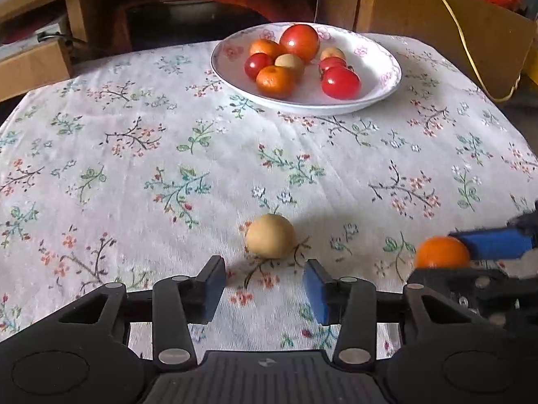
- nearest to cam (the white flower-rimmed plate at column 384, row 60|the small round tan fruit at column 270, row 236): small round tan fruit
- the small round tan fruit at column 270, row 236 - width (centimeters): 2.8
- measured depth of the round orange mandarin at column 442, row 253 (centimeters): 14.1
